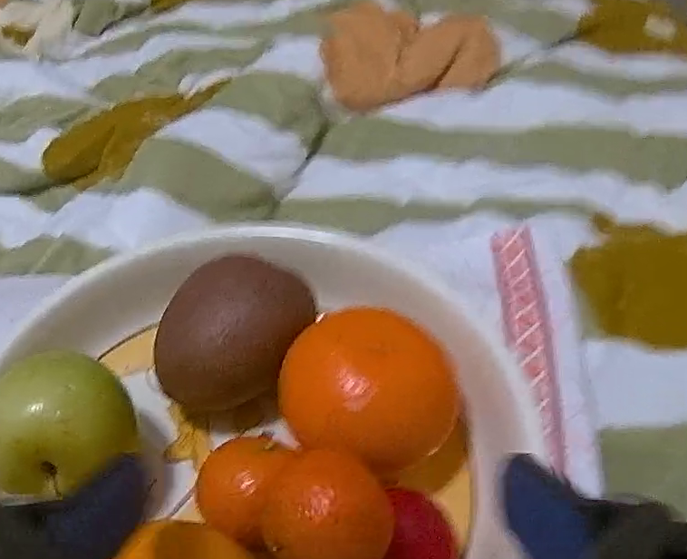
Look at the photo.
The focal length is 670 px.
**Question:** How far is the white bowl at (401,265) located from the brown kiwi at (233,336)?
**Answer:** approx. 6.8 centimetres

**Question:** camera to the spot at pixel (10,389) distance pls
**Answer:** approx. 19.5 centimetres

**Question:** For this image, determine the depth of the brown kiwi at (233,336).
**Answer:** approx. 22.4 centimetres

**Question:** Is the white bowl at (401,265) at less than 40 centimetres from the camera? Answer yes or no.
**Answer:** yes

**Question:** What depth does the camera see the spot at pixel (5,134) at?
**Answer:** approx. 70.7 centimetres

